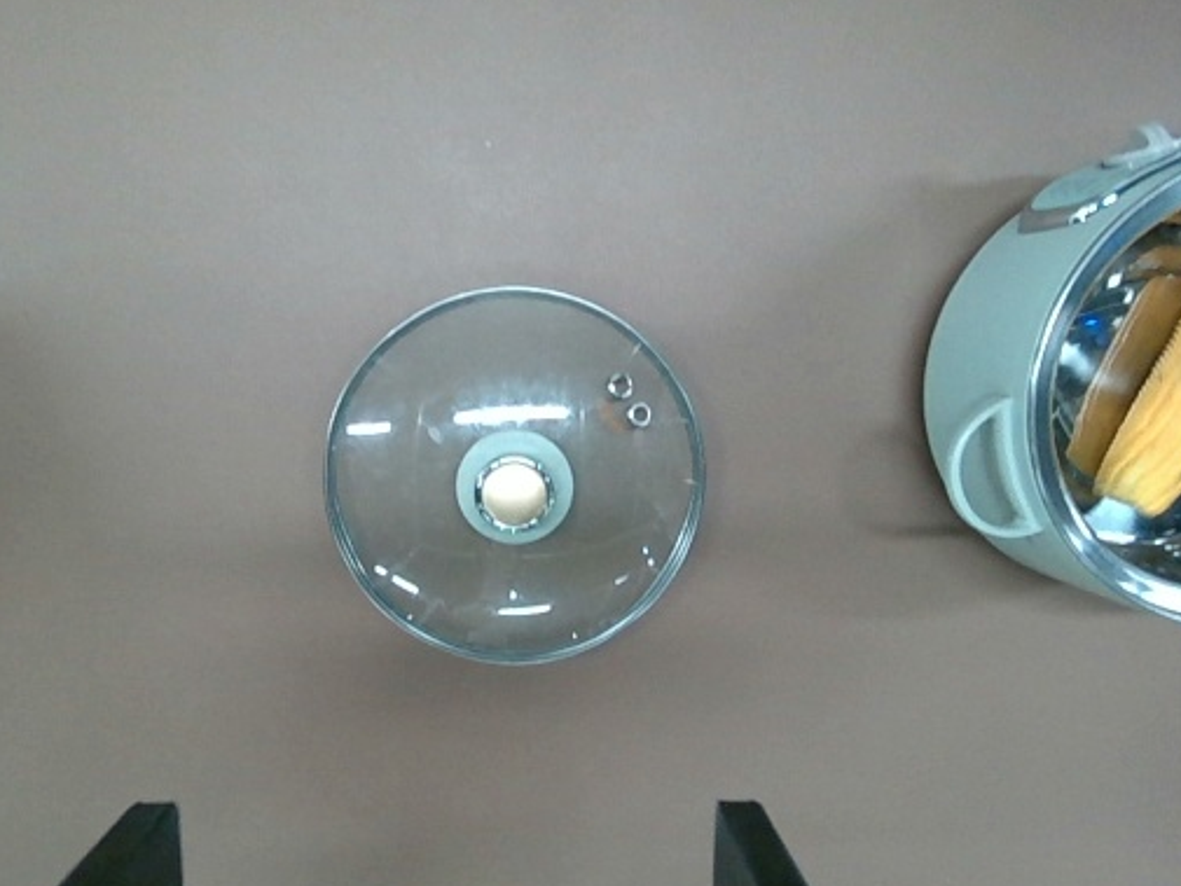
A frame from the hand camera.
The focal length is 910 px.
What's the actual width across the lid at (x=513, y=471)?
0.237 metres
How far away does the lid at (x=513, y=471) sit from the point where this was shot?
0.522 metres
